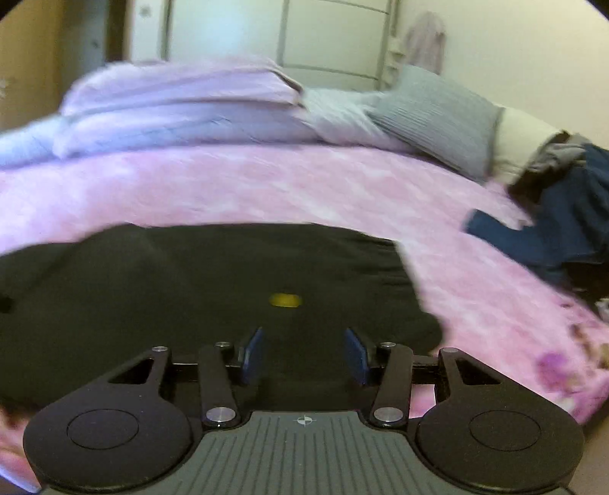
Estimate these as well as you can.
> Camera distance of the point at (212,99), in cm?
66.4 cm
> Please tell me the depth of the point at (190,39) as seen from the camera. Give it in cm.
165.6 cm
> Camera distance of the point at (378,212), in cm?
40.9 cm
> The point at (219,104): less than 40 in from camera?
yes
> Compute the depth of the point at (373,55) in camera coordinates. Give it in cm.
186.2 cm
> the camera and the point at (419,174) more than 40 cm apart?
yes
